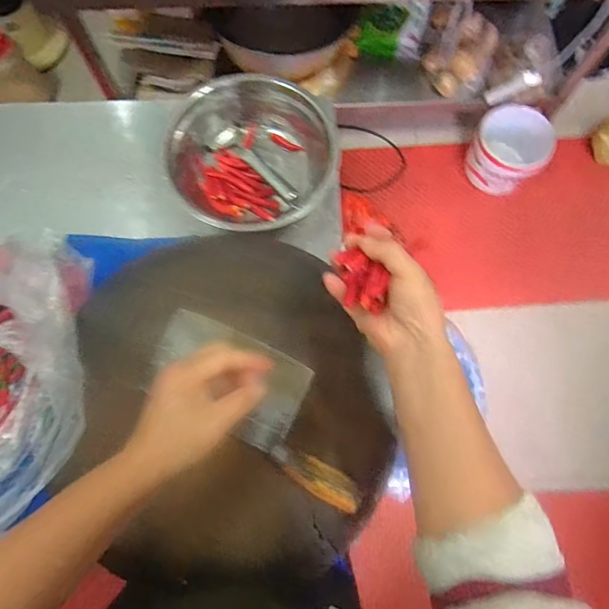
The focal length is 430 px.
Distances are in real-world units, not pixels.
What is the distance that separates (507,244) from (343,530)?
4.242 ft

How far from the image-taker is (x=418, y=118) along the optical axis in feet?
4.83

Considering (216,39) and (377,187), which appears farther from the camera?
(377,187)

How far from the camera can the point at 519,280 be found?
4.765 feet

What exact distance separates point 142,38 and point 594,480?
1.79 metres

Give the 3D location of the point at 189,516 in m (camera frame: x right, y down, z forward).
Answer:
(-0.119, 0.219, 0.446)

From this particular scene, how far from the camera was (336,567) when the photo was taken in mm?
437

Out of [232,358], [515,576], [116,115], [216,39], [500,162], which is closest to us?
[515,576]

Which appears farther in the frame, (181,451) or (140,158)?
(140,158)

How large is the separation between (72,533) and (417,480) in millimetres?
245

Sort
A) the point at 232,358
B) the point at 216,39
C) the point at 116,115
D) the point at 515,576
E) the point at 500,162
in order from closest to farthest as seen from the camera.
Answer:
1. the point at 515,576
2. the point at 232,358
3. the point at 116,115
4. the point at 216,39
5. the point at 500,162

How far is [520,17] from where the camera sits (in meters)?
1.45

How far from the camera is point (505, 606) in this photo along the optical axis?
27.3cm

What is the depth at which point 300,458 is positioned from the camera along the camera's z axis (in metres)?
0.45

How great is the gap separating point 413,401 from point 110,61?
4.642 feet

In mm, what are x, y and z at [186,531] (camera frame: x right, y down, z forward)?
(-120, 230, 440)

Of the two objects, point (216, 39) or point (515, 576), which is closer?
point (515, 576)

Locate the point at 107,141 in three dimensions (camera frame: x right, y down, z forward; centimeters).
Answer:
(-28.7, -23.7, 63.1)

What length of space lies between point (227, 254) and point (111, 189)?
255mm

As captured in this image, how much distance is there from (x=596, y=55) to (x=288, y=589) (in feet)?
5.00

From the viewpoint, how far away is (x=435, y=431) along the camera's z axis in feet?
1.08

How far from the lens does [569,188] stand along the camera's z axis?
4.861 ft

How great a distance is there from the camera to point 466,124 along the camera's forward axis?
140.4 centimetres
